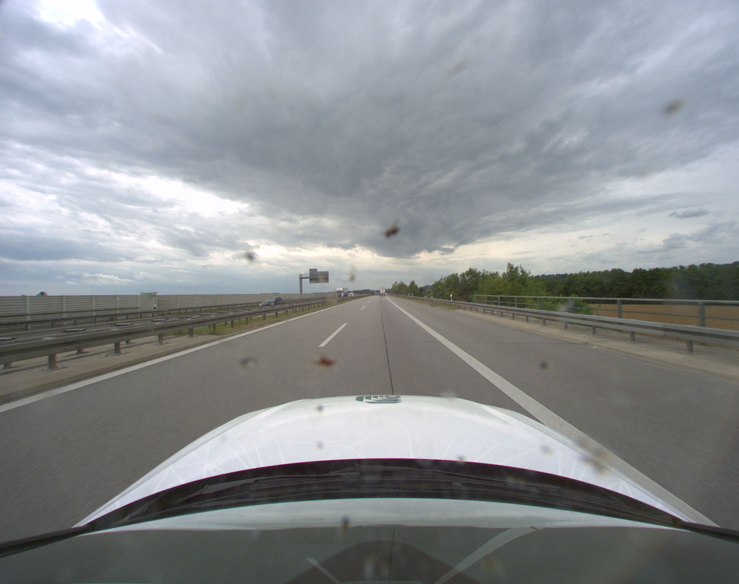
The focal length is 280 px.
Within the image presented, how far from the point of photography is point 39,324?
60.3 ft

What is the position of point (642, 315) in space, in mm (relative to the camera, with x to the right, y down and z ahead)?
(7906, 734, 8155)

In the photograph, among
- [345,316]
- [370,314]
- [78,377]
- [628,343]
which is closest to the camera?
[78,377]

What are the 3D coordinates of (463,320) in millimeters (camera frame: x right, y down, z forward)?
(4709, 1565, 14664)

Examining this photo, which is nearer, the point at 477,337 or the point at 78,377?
the point at 78,377

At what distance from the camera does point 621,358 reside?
6130 mm

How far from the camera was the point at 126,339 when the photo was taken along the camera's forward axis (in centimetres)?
669

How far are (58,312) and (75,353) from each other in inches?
768

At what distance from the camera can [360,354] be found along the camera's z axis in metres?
6.88

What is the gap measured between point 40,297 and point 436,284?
4123cm

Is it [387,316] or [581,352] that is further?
[387,316]

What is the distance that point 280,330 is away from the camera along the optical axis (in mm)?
11212

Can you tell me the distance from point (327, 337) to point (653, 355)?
848 centimetres

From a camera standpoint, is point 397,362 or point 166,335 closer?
point 397,362

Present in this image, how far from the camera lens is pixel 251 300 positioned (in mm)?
49862

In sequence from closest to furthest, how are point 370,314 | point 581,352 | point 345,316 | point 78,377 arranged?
point 78,377, point 581,352, point 345,316, point 370,314

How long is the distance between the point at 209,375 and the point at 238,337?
4.71 meters

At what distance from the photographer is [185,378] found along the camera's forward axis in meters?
5.01

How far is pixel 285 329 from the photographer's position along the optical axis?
11785 millimetres

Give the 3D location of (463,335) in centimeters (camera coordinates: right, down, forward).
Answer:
(303, 154, 949)

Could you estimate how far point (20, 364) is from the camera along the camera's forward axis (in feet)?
19.3

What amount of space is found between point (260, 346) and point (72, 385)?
145 inches

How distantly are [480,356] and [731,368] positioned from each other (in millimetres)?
4188
